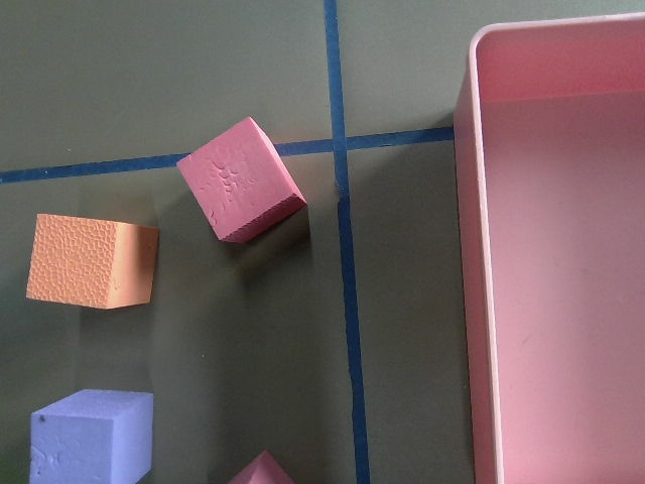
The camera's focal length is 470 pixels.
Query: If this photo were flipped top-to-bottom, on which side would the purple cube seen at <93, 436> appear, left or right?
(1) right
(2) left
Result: 2
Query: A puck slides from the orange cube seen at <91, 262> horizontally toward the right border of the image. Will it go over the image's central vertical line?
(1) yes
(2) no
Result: 1
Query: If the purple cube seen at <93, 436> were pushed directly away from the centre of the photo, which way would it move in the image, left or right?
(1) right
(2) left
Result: 2
